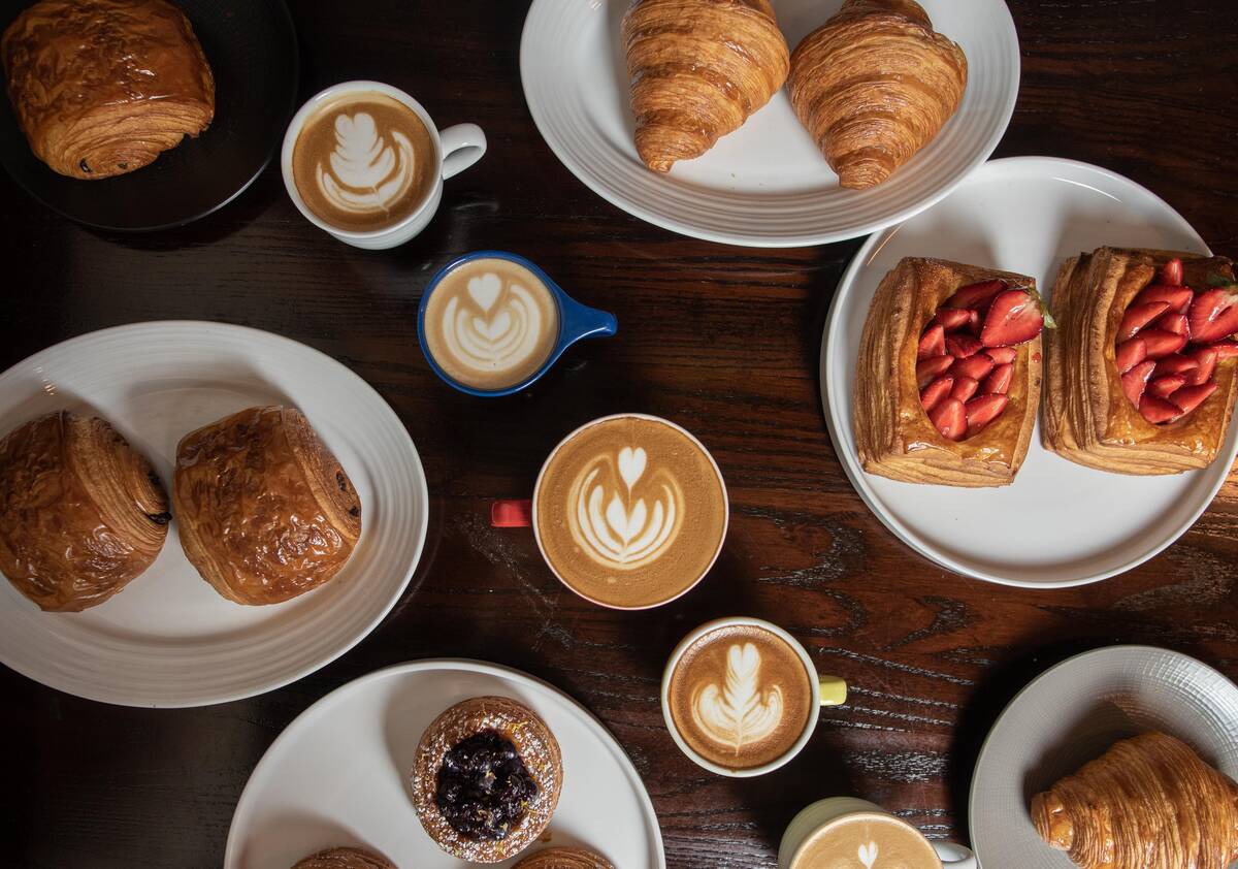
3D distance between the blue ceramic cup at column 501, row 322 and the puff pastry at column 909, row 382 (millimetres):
217
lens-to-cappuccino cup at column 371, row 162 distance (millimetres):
530
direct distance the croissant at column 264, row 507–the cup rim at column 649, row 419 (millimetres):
201
